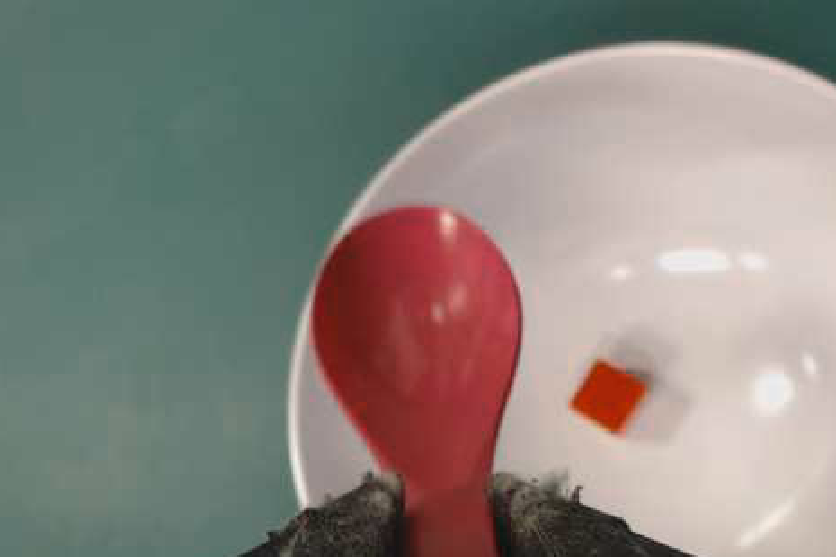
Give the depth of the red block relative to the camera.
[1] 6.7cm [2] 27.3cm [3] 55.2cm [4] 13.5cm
2
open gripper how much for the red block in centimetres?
1.4cm
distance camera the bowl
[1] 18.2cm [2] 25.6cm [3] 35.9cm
2
